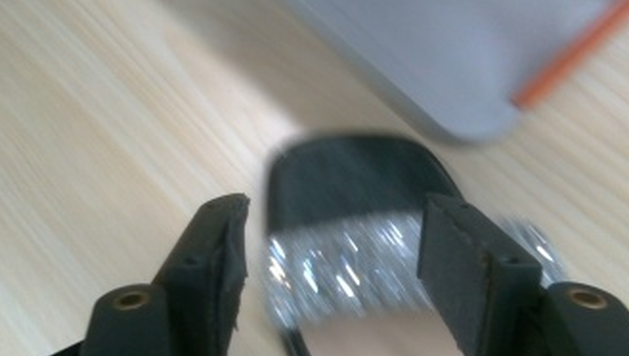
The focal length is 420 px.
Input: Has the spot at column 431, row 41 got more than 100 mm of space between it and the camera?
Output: yes
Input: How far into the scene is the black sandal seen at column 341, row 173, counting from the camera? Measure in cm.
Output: 17.4 cm
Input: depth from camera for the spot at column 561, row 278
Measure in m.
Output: 0.170 m
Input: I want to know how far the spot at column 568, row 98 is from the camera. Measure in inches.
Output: 7.8 in
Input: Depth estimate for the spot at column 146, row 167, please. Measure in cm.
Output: 18.0 cm
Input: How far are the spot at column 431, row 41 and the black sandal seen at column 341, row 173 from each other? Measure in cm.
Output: 7.4 cm
